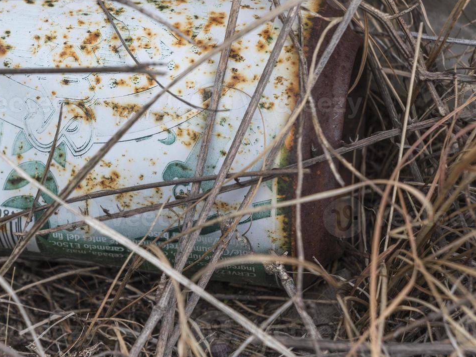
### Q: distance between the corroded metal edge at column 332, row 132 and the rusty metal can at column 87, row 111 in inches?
2.1 in

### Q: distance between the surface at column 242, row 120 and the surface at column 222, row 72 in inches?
0.4 in

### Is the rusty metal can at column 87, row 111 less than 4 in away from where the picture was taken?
No

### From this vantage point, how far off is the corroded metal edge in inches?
7.9 in

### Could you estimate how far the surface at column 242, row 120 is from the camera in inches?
7.7 in

